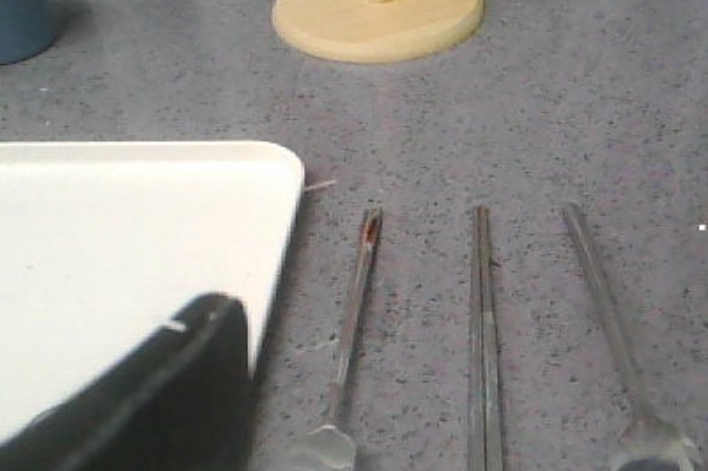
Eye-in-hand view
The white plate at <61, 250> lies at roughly 41.8 cm from the camera.
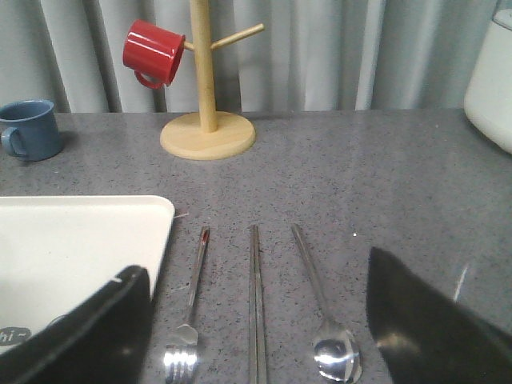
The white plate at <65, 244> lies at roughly 41.8 cm from the camera.
